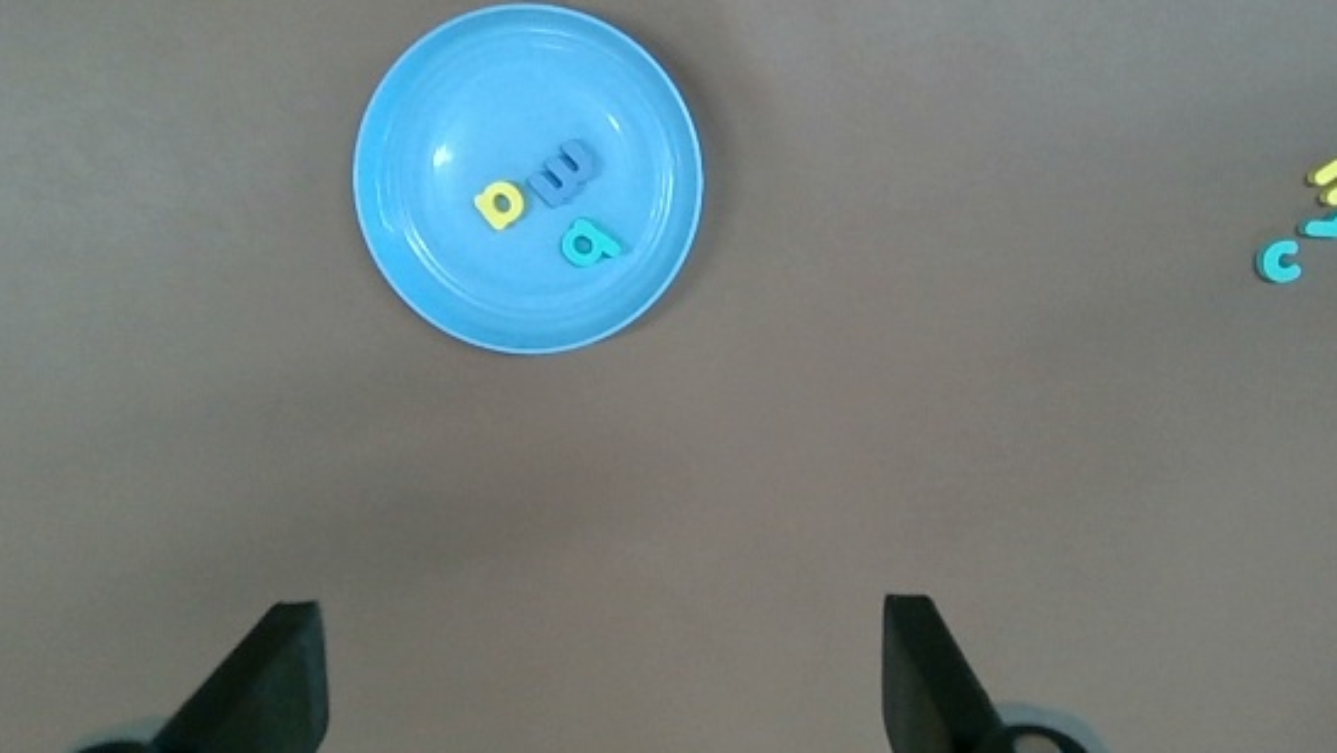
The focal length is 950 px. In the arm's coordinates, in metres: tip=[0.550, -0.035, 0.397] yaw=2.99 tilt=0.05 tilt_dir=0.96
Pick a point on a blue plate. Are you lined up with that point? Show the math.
Blue plate: pixel (517, 91)
Going straight down, the gripper lands at: (664, 280)
Error right in the image: about -0.083 m
Error up in the image: about 0.110 m
Image right, in the arm's axes = (cos(yaw), sin(yaw)) = (cos(2.99), sin(2.99)) = (-0.989, 0.151)
Image up, in the arm's axes = (-sin(yaw), cos(yaw)) = (-0.151, -0.989)
Move = error right * image right + error up * image up = -0.083 * (-0.989, 0.151) + 0.110 * (-0.151, -0.989) = (0.065, -0.121) m
Target = tip + move = (0.550, -0.035) + (0.065, -0.121) = (0.615, -0.156) m
Distance to move = sqrt(0.065^2 + (-0.121)^2) = 0.137 m
Lined up (within 0.02 m)? 0.137 >= 0.02, so no
